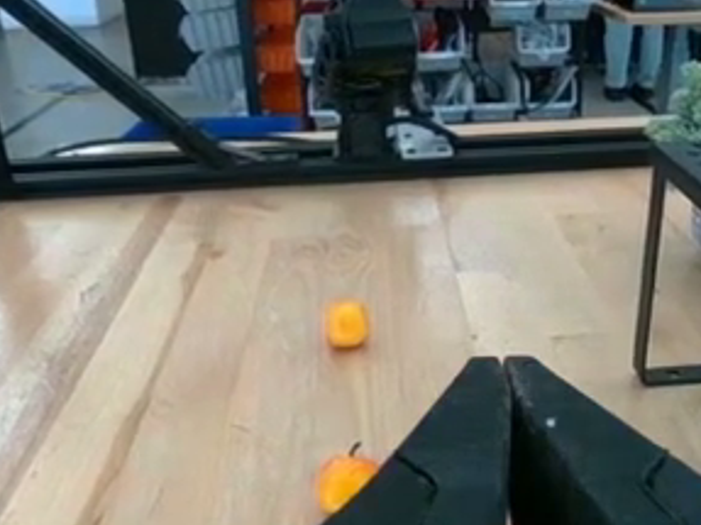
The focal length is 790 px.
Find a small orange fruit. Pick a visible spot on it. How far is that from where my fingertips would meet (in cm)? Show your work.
Where the fingertips would meet: at (498, 392), depth ≈ 10.9 cm
Small orange fruit: at (350, 465), depth ≈ 35.7 cm
Forward = object depth − fingertip depth = 35.7 − 10.9 = 24.8 cm
Right of the fingertips ≈ -4.2 cm
Down from the fingertips ≈ 7.5 cm
Straight-line distance = √(forward² + right² + down²) = √(24.8² + (-4.2)² + 7.5²) = 26.2 cm
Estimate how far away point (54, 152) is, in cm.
85.2
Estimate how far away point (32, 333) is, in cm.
51.8
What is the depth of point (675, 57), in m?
2.60
